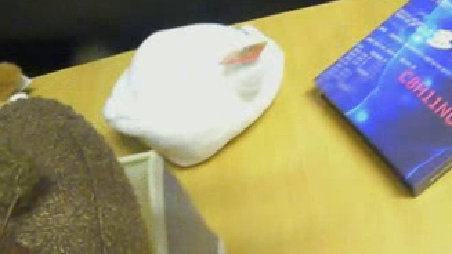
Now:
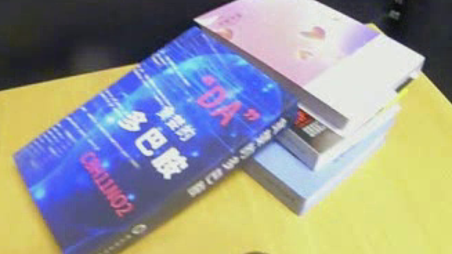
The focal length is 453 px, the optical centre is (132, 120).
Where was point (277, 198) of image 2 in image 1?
out of view
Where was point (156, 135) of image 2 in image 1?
out of view
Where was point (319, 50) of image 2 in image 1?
out of view
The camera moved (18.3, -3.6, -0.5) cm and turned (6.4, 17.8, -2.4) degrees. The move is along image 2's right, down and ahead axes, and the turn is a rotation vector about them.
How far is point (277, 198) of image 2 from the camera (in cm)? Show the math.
In image 1: out of view, so can't triangulate
Estimated depth ~ 44.6 cm
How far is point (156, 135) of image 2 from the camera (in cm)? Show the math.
In image 1: out of view, so can't triangulate
Estimated depth ~ 43.7 cm
